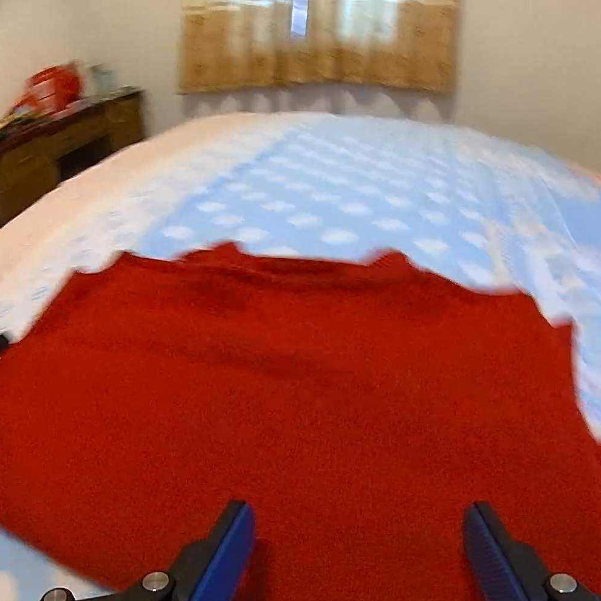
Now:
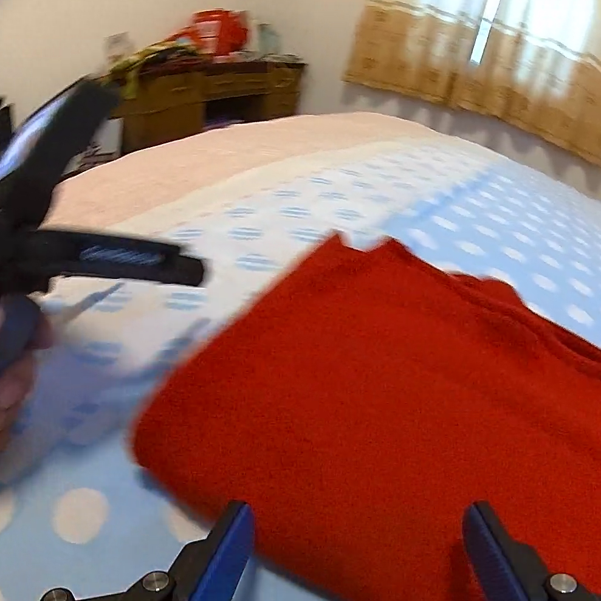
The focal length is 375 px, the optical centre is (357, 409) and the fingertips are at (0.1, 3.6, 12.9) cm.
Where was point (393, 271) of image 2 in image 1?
[123, 278]
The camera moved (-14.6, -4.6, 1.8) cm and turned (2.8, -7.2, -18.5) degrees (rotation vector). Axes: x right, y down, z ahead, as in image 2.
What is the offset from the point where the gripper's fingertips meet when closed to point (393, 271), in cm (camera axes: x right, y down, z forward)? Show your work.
Match in image 1: (123, 278)
Lens distortion: too large to triangulate
Depth ≈ 26.4 cm
Right of the camera ≈ 2.7 cm
Down from the camera ≈ -10.3 cm
From the fingertips = (right, down, depth) - fingertips = (2.7, -10.3, 26.4) - (0.1, 3.6, 12.9) = (2.6, -13.9, 13.5) cm
Is that point where the fingertips would close? no
